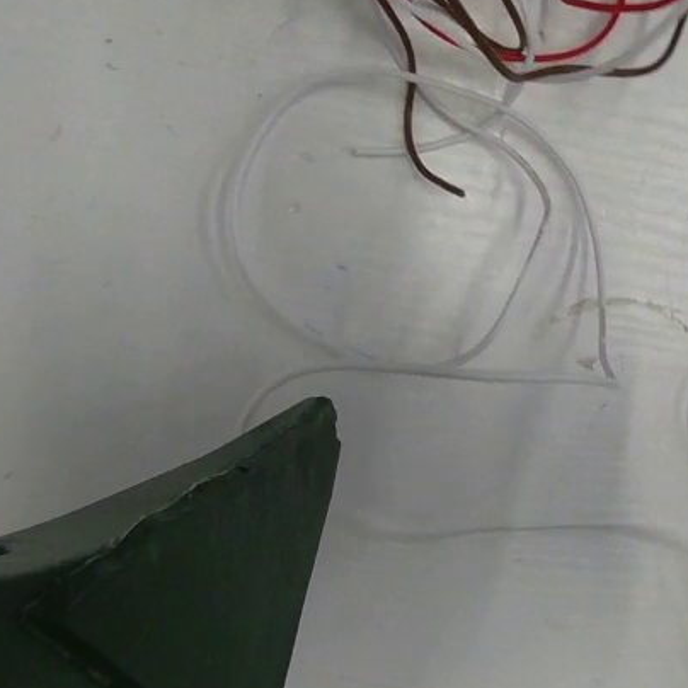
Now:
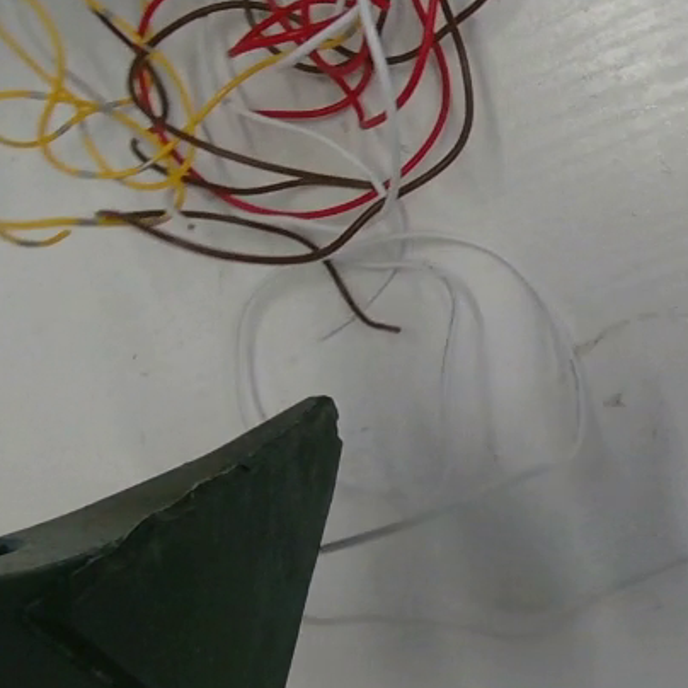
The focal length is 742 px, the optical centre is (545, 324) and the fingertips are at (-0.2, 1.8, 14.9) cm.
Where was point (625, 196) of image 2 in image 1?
out of view
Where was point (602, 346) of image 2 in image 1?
[604, 310]
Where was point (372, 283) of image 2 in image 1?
[437, 132]
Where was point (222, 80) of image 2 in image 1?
out of view
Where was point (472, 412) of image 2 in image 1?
[461, 307]
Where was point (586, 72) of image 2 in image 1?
out of view
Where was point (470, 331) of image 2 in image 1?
[504, 231]
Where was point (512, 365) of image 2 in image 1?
[522, 283]
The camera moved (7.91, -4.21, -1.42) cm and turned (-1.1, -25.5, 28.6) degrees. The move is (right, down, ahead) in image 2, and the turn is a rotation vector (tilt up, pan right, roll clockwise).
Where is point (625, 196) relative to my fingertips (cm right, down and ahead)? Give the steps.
Same point in image 1: out of view, so can't triangulate
Depth ≈ 18.4 cm
Right of the camera = (x - centre x) * depth / focal length = (625 - 545) * 18.4 / 742 = 2.0 cm
Down from the camera = (y - centre y) * depth / focal length = (196 - 324) * 18.4 / 742 = -3.2 cm
From the fingertips = (right, down, depth) - fingertips = (2.0, -3.2, 18.4) - (-0.2, 1.8, 14.9) = (2.2, -5.0, 3.5) cm
If I closed now, would that point be between the fingertips? no
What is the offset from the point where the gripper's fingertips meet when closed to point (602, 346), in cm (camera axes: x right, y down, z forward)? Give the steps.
Same point in image 1: (604, 310)
Lens distortion: small
With the camera's turn undone = (604, 310) rotated by (1.1, 25.5, -28.6) degrees = (937, 173)
Parallax in x = 937 - 602 = 335 px
Pixels from centre = 937 - 545 = 392 px
Depth = (focal length * move right - pixels from centre * move ahead) / parallax = (742 * 7.91 - 392 * (-1.42)) / 335 = (5869.22 - (-556.64)) / 335 = 6425.86 / 335 = 19.2 cm
Right of the camera = (x - centre x) * depth / focal length = (602 - 545) * 19.2 / 742 = 1.5 cm
Down from the camera = (y - centre y) * depth / focal length = (346 - 324) * 19.2 / 742 = 0.6 cm
From the fingertips = (right, down, depth) - fingertips = (1.5, 0.6, 19.2) - (-0.2, 1.8, 14.9) = (1.7, -1.2, 4.3) cm
If I closed now, would that point be between the fingertips? no
